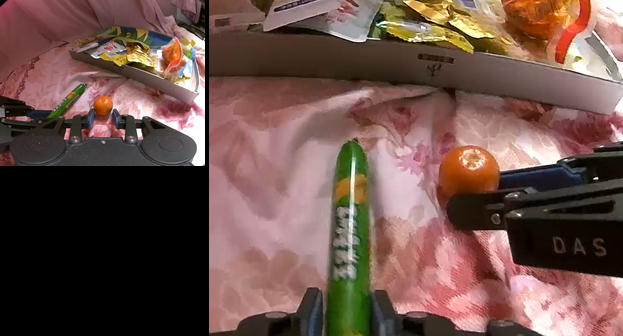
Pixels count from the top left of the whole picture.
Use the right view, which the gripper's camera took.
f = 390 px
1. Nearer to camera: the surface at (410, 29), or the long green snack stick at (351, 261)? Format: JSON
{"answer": "long green snack stick at (351, 261)"}
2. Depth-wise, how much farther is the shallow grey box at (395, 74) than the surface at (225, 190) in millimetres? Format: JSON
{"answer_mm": 78}
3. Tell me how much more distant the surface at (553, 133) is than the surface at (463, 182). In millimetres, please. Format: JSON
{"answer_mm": 86}
